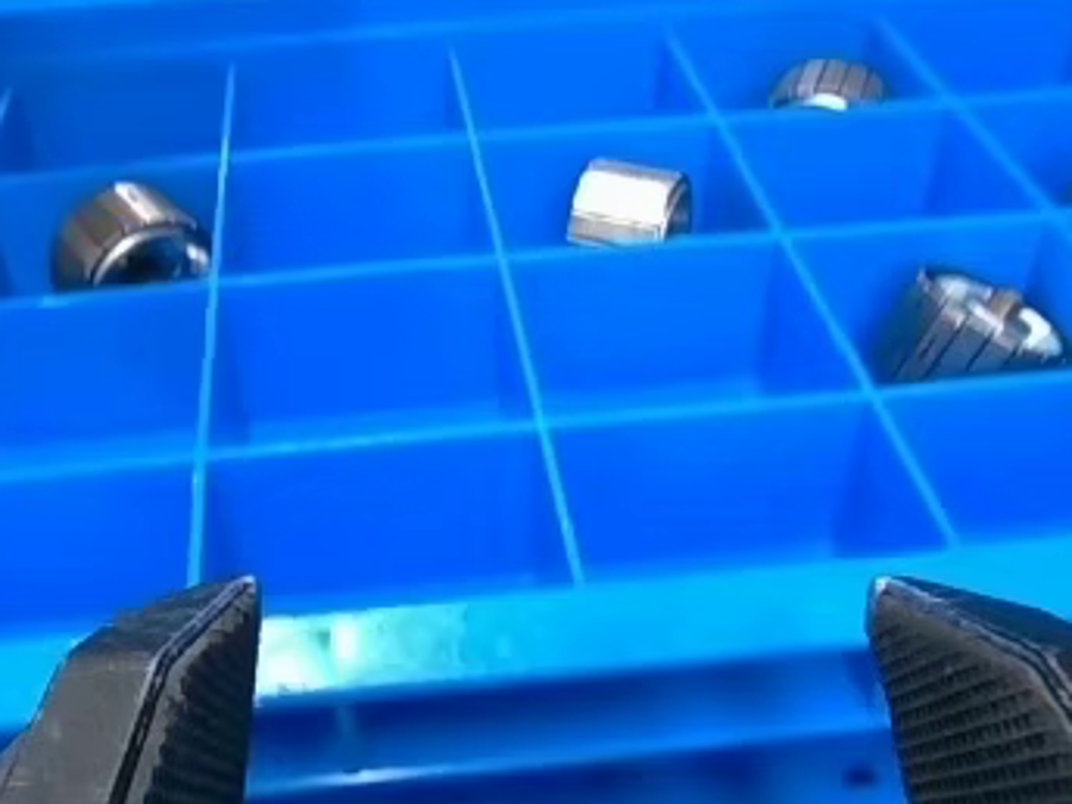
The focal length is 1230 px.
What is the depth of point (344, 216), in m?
0.250
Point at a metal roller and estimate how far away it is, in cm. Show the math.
Position in the image: (958, 322)
Opposite edges: (886, 325), (1051, 325)
Apparent size = 1051 - 886 = 165 px
True size: about 2.8 cm
Depth = focal length * true size / apparent size = 1230 * 2.8 / 165 = 20.9 cm
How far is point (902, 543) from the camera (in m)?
0.185
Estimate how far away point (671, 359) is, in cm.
23.5
